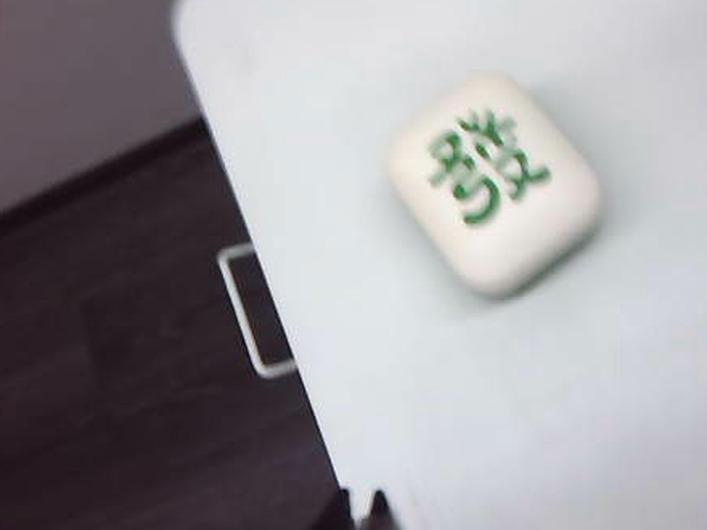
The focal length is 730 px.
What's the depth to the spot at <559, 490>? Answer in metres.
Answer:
0.379 m
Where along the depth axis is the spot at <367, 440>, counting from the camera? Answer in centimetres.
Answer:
42.1 cm
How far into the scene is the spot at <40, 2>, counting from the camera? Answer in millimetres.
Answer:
995 mm
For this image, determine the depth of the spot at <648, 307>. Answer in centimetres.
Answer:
38.4 cm
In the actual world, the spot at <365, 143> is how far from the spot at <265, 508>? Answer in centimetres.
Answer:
94.5 cm
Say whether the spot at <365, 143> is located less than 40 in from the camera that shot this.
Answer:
yes
